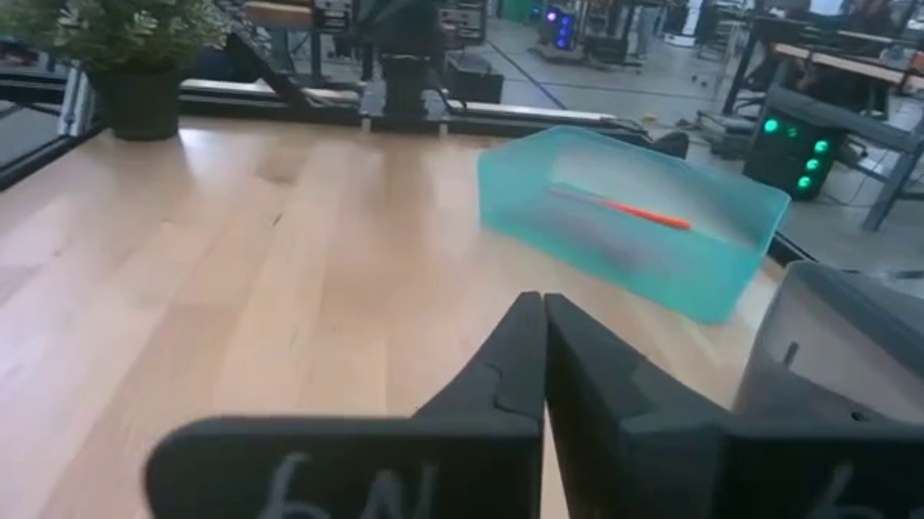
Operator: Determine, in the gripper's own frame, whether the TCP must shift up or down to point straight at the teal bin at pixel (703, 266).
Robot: In the gripper's frame, pointing straight at the teal bin at pixel (703, 266) requires the gripper to move down.
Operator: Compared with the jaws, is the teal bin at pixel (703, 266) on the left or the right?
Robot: Aligning the TCP with the teal bin at pixel (703, 266) requires a shift to the right.
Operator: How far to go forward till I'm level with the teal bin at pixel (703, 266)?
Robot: Moving straight along its axis, the tool tip reaches the level of the teal bin at pixel (703, 266) after 9.7 inches.
